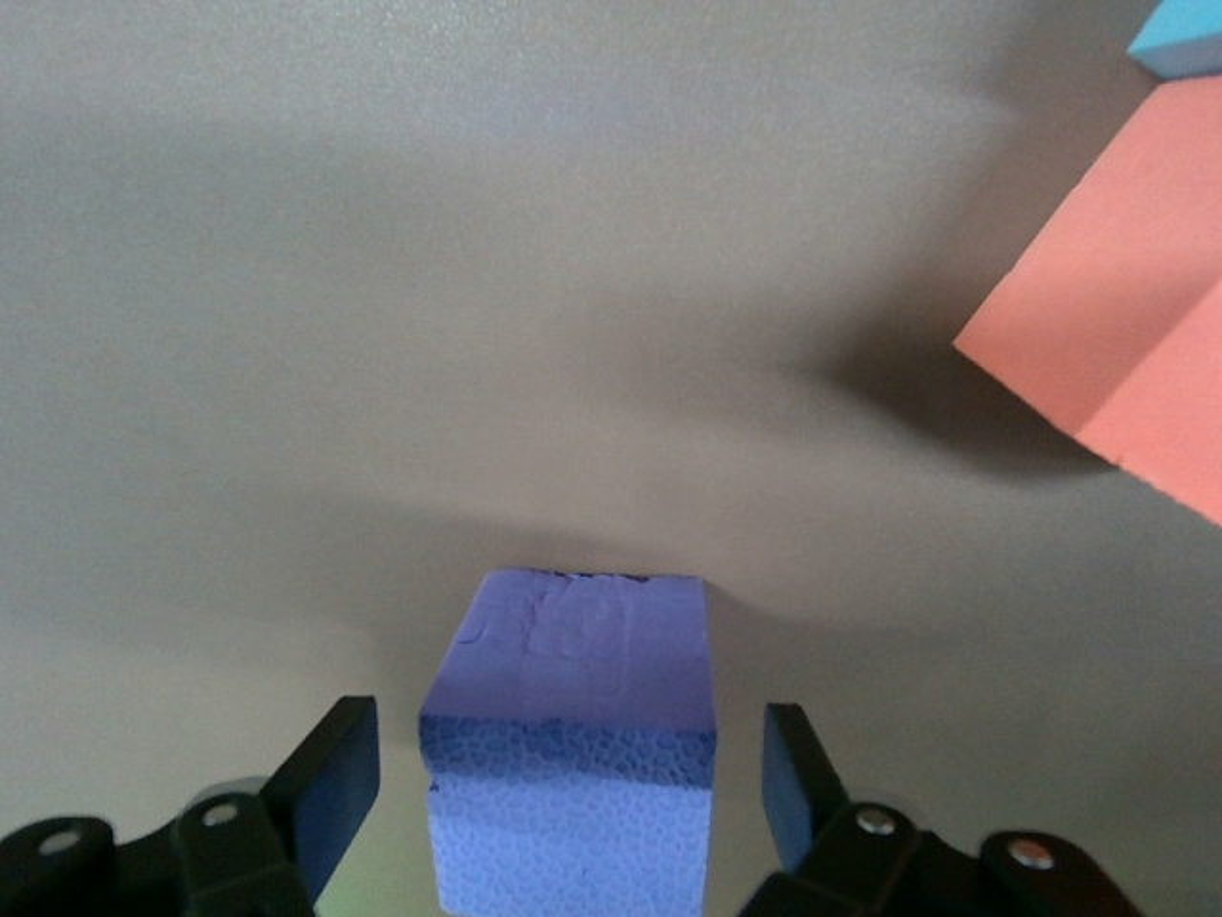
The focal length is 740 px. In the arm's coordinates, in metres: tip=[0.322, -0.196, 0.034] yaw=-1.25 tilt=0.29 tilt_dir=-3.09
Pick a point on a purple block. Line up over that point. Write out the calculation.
Purple block: pixel (569, 660)
Where the gripper would land: (570, 746)
Gap right in the picture ≈ 0.000 m
Gap up in the picture ≈ 0.018 m
Picture right, in the arm's axes = (cos(yaw), sin(yaw)) = (cos(-1.25), sin(-1.25)) = (0.315, -0.949)
Picture up, in the arm's axes = (-sin(yaw), cos(yaw)) = (0.949, 0.315)
Move = gap right * picture right + gap up * picture up = 0.000 * (0.315, -0.949) + 0.018 * (0.949, 0.315) = (0.017, 0.006) m
New position = tip + move = (0.322, -0.196) + (0.017, 0.006) = (0.339, -0.190) m
Length of the move = sqrt(0.017^2 + 0.006^2) = 0.018 m
Lined up already (within 0.02 m)? 0.018 < 0.02, so yes
